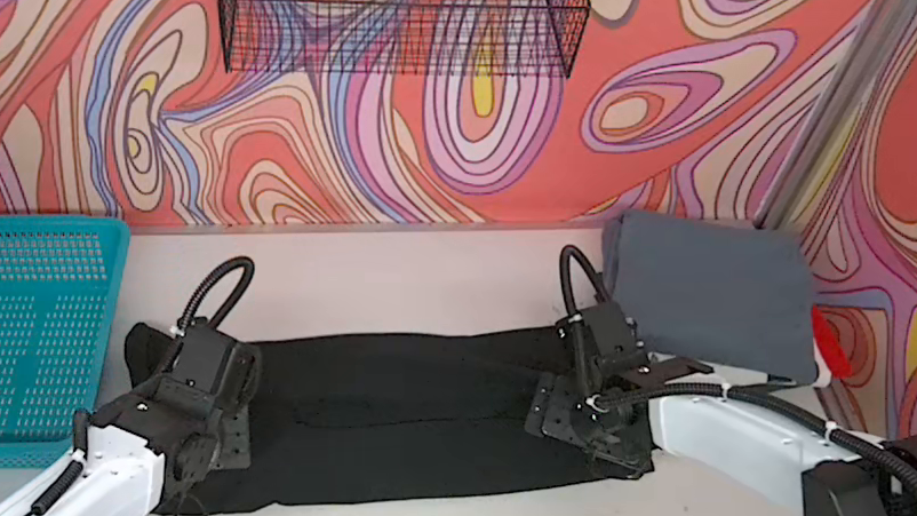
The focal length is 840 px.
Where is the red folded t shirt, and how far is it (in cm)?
(829, 341), 113.0 cm
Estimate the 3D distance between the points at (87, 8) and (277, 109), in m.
0.267
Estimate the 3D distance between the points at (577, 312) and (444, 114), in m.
0.464
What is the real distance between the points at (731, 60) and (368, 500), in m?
0.726
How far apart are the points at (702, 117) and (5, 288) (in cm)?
99.2
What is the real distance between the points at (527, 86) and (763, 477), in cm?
68.7
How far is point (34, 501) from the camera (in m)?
0.524
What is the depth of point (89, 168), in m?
1.203
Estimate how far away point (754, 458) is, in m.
0.586
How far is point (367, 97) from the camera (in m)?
1.127
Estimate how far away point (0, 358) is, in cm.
109.0
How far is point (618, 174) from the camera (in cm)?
122.7
